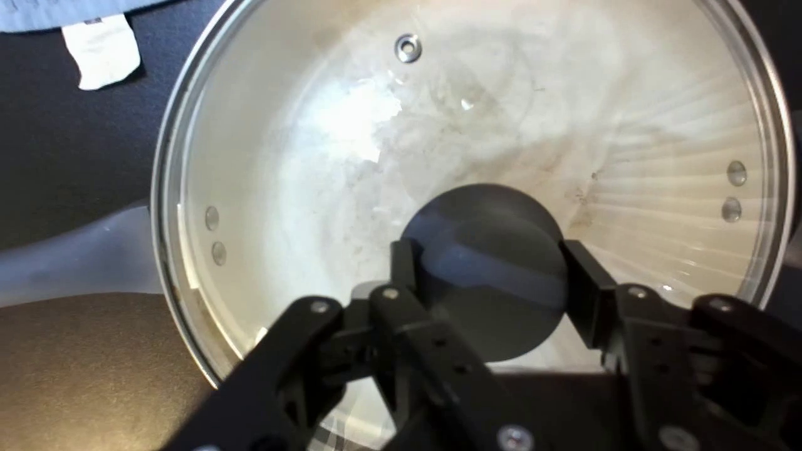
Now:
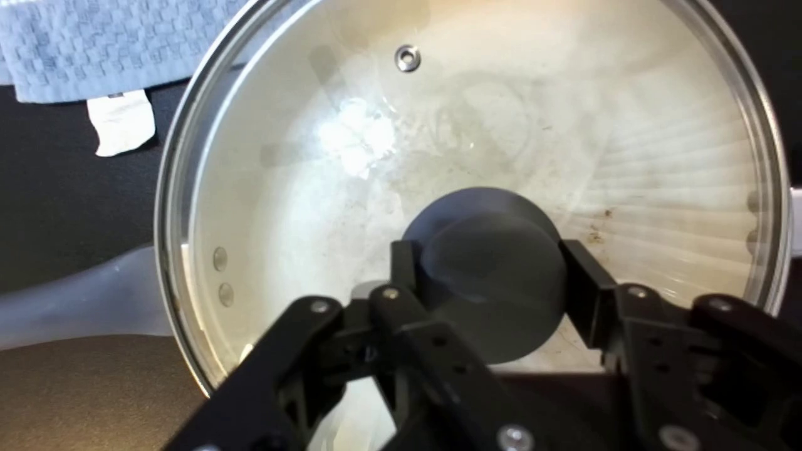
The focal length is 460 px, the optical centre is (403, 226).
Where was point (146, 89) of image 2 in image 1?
[126, 13]
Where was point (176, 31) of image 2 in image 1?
out of view
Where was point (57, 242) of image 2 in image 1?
[47, 183]
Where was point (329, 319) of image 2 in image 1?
on the gripper
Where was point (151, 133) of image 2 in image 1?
[137, 63]
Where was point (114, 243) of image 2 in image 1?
[108, 182]
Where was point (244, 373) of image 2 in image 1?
on the gripper
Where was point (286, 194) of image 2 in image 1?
[291, 121]
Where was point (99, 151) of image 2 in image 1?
[82, 85]
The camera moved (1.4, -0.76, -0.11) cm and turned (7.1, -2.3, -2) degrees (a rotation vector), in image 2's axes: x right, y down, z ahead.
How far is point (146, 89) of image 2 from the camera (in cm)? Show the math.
Match in image 1: (126, 13)
Lens distortion: small
Without the rotation = (126, 13) rotated by (-7.1, 2.3, 2) degrees = (169, 74)
Disparity in x = 169 - 146 = 23 px
Pixels from centre = 169 - 403 = -234 px
Depth = (focal length * move right - pixels from centre * move ahead) / disparity = (460 * 1.4 - (-234) * (-0.11)) / 23 = (644 - 25.74) / 23 = 618.26 / 23 = 26.9 cm
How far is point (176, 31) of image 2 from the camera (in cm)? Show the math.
Match in image 1: out of view, so can't triangulate
Depth by eye: about 25.5 cm
